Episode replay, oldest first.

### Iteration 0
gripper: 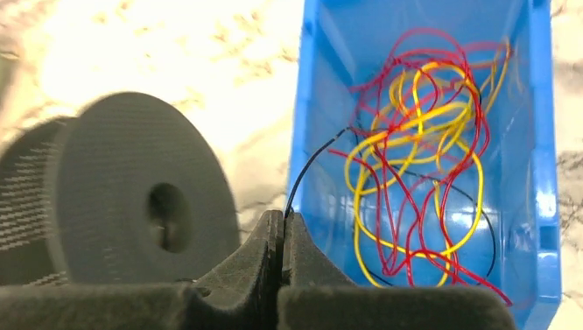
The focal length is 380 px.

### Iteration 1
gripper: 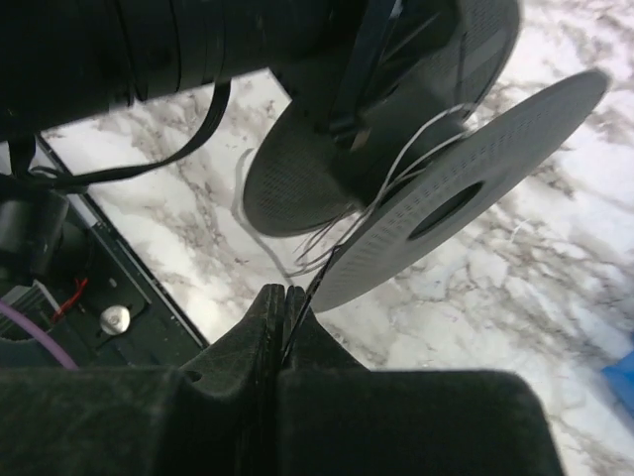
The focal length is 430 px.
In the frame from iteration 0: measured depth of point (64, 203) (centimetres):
20.8
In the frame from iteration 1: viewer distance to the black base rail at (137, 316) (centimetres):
42.3
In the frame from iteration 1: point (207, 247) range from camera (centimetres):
44.4
